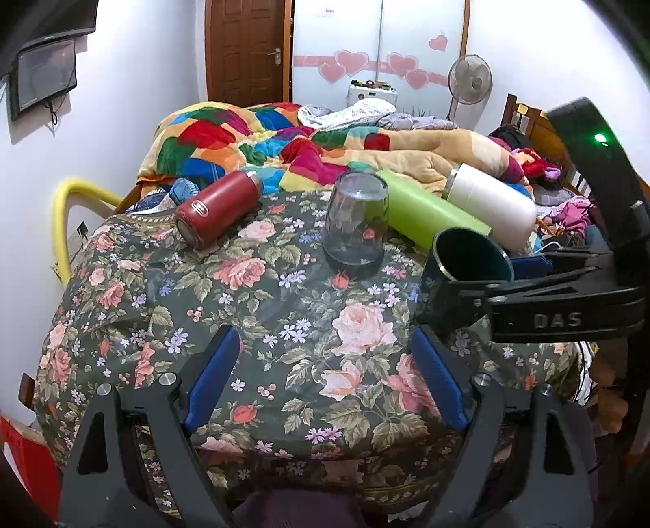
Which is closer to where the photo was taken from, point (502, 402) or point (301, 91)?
point (502, 402)

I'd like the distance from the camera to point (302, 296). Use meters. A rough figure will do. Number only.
0.25

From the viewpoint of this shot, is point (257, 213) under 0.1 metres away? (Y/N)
N

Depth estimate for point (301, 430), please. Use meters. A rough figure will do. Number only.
0.16

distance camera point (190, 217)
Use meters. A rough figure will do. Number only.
0.25

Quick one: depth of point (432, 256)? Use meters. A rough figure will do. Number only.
0.17

